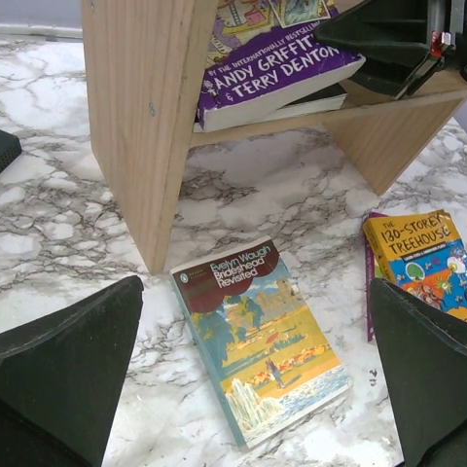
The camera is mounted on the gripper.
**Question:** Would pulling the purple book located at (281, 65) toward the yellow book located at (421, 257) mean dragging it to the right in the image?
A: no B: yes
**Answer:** B

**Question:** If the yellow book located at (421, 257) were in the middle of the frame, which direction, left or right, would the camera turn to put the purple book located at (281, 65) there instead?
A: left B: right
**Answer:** A

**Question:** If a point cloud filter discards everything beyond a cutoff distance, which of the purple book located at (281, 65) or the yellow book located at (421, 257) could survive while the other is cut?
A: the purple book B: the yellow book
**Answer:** A

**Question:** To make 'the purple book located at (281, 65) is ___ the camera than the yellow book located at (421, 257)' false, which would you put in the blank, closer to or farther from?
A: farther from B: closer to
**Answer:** A

